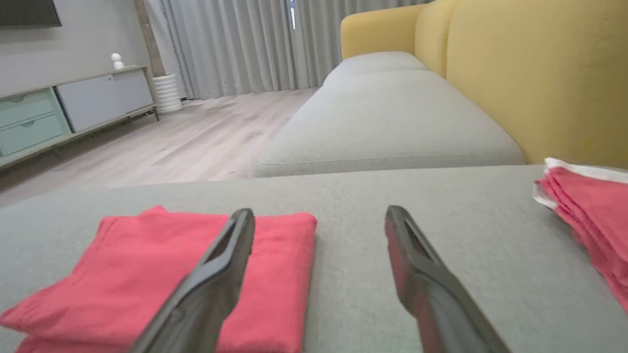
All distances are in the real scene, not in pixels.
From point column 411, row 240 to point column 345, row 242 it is 21 cm.
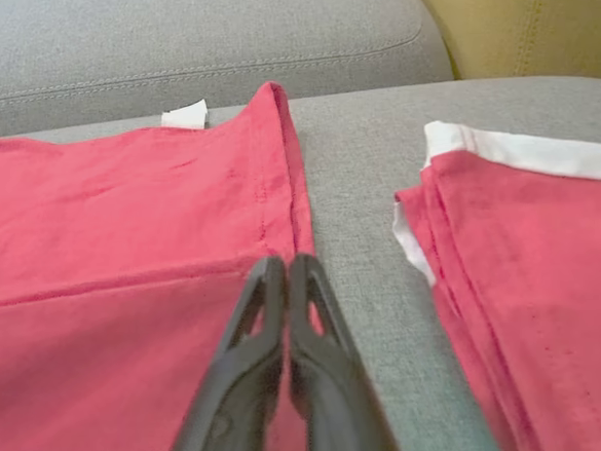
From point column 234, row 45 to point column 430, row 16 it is 20 cm.
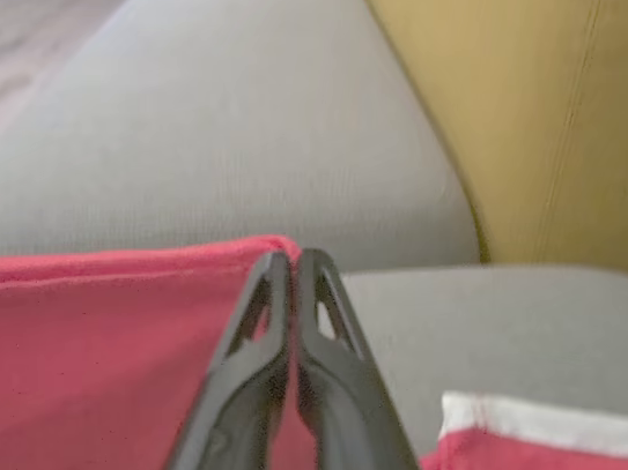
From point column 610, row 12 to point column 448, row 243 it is 23 cm.
